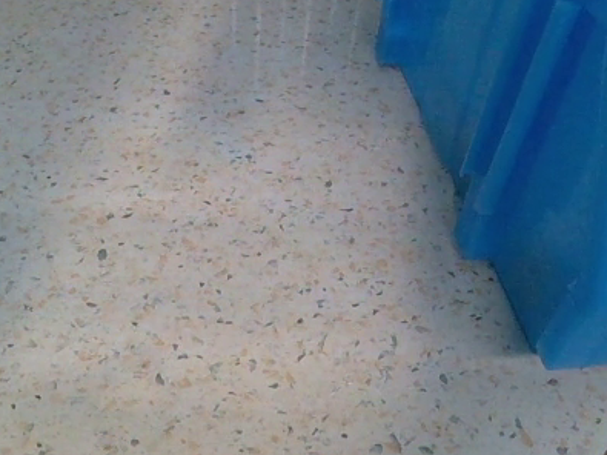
**Question:** Figure out whether the spot at 547,425 or the spot at 580,9 is nearer the camera. Return JSON.
**Answer:** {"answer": "spot at 580,9"}

**Question:** Of the spot at 8,429 and the spot at 424,126, which is a longer way from the camera? Return JSON.
**Answer:** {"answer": "spot at 424,126"}

**Question:** Please report the distance between the lens and the spot at 298,232. (in mm) Return JSON.
**Answer:** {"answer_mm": 231}

**Question:** What's the camera depth reading for the spot at 400,91, in mm? Return JSON.
**Answer:** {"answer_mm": 307}

**Question:** The spot at 217,303 is how far from the camera, in mm? Return JSON.
**Answer:** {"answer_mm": 204}

**Question:** Give an estimate of the distance between the spot at 424,126 and the spot at 580,9. (in mm) Return JSON.
**Answer:** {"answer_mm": 135}

**Question:** What is the direct line distance between the spot at 8,429 and the spot at 217,303, in mm? Return JSON.
**Answer:** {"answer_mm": 74}

